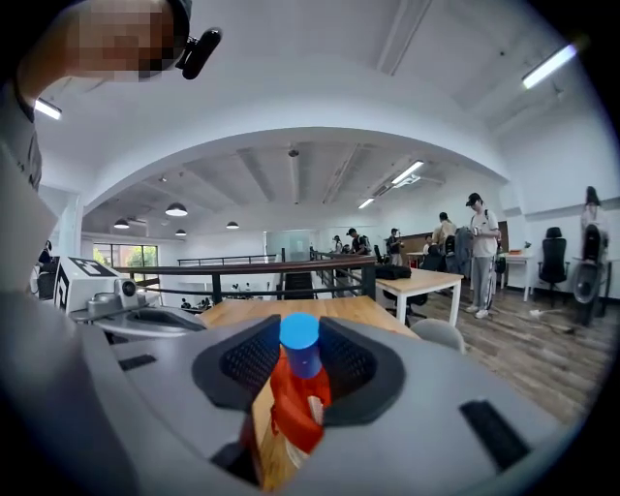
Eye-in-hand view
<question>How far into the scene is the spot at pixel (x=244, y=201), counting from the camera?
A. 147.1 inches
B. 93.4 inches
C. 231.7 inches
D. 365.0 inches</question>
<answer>C</answer>
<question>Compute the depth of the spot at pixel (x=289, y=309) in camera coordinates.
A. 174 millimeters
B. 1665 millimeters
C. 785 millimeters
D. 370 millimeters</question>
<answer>C</answer>
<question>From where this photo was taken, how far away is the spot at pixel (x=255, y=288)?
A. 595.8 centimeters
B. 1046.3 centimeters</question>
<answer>A</answer>
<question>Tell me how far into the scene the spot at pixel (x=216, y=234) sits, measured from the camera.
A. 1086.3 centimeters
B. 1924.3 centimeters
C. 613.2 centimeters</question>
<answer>C</answer>
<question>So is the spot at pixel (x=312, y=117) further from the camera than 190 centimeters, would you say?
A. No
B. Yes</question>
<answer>A</answer>
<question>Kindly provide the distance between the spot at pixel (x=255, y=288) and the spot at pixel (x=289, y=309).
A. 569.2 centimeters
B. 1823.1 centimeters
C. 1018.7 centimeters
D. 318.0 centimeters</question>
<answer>A</answer>
